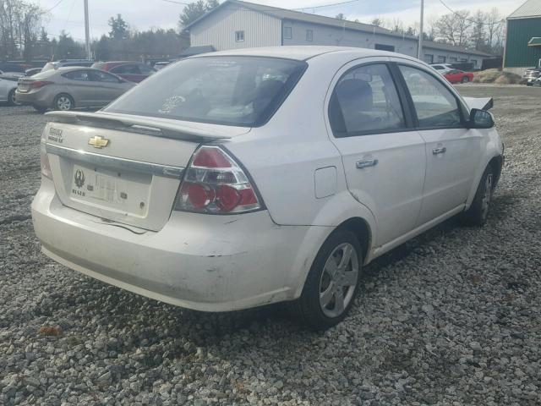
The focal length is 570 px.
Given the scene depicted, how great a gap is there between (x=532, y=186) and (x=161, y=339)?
19.0 ft

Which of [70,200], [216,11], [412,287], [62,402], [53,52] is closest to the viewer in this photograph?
[62,402]

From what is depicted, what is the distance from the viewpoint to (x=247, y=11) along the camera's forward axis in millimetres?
48188

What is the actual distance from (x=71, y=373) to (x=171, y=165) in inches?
47.0

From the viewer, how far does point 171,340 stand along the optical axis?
327 cm

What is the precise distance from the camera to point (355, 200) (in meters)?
3.40

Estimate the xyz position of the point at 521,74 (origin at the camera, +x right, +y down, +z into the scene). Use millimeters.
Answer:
(22031, -11293, 49781)

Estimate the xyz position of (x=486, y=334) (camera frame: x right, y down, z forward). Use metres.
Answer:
(1.31, 0.80, 3.46)

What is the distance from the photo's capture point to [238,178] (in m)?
2.77

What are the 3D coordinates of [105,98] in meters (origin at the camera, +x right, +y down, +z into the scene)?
(-5.18, -3.27, 17.81)

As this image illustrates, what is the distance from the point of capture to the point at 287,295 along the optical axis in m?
3.09

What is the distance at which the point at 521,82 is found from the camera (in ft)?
135

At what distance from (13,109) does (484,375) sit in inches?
757

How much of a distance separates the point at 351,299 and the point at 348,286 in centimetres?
9

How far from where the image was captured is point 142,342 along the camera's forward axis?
3242 mm

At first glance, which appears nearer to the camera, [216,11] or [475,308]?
[475,308]

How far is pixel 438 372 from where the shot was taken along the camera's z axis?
10.0 feet

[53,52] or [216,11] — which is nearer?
[216,11]

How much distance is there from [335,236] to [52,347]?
5.60 feet

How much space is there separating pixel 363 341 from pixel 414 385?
0.48 m

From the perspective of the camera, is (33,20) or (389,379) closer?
(389,379)

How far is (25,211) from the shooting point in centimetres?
591

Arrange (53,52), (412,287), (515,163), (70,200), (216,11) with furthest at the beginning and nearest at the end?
(53,52)
(216,11)
(515,163)
(412,287)
(70,200)
